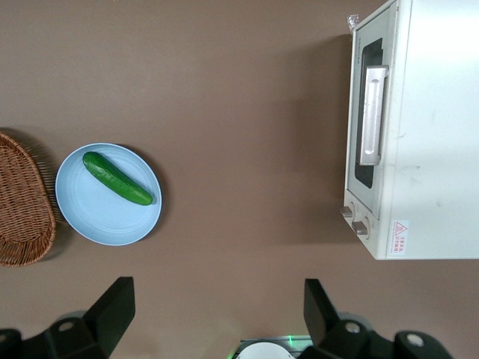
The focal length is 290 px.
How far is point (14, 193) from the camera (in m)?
0.619
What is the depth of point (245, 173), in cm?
60.9
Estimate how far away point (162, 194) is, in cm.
62.5
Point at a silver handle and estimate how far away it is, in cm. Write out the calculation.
Pixel: (376, 74)
Opposite edges: (368, 164), (377, 65)
Apparent size = sqrt((377 - 368)**2 + (164 - 65)**2) = 99 px
Physical size ~ 13.2 cm
Depth = focal length * physical size / apparent size = 290 * 13.2 / 99 = 38.7 cm
